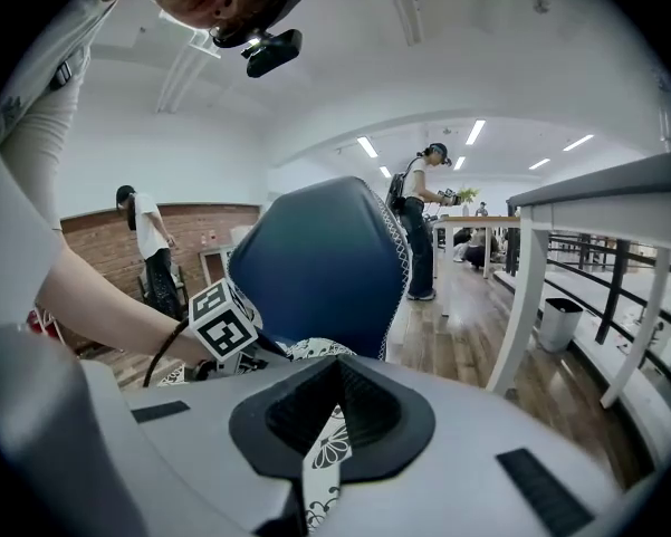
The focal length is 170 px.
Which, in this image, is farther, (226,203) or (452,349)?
(226,203)

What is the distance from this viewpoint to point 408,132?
11.958 feet

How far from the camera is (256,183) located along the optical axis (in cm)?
274.5

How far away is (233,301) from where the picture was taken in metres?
0.20

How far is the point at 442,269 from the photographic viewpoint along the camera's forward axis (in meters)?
2.43

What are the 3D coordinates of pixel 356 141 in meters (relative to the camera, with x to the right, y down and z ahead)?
(0.545, -3.368, 3.838)

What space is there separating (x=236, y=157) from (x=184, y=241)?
1605 mm

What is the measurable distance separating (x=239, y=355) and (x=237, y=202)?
2952 mm

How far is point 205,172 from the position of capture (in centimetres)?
194.1

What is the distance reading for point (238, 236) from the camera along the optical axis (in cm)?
203.9

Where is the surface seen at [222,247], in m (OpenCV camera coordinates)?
(-1.256, -0.240, 1.679)

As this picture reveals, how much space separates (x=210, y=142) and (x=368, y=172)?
16.995 feet

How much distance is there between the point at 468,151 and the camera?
360.3cm

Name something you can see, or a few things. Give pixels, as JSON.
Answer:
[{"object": "floral cushion", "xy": [320, 463]}]

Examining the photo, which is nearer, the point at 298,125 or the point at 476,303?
the point at 476,303

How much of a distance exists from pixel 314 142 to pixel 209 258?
2380mm

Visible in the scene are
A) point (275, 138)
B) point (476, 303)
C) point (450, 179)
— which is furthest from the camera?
point (450, 179)

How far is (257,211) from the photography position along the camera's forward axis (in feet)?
9.73
